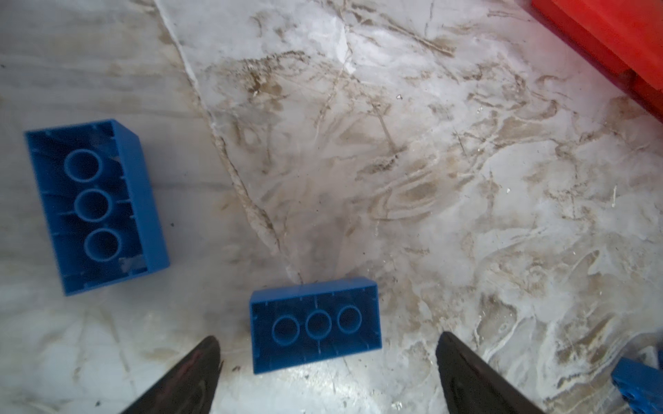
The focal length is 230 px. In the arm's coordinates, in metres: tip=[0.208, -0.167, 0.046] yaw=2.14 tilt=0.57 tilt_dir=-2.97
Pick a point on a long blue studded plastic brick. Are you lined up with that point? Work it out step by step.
Long blue studded plastic brick: at (314, 322)
Where the gripper would land: (315, 331)
Error right in the picture ≈ 0.000 m
Error up in the picture ≈ 0.004 m
Picture right, in the arm's axes = (cos(yaw), sin(yaw)) = (cos(2.14), sin(2.14)) = (-0.539, 0.842)
Picture up, in the arm's axes = (-sin(yaw), cos(yaw)) = (-0.842, -0.539)
Move = error right × picture right + error up × picture up = 0.000 × (-0.539, 0.842) + 0.004 × (-0.842, -0.539) = (-0.003, -0.002) m
New position = tip + move = (0.208, -0.167) + (-0.003, -0.002) = (0.205, -0.169) m
Distance to move = √((-0.003)² + (-0.002)²) = 0.004 m
Lined up (within 0.02 m)? 0.004 < 0.02, so yes
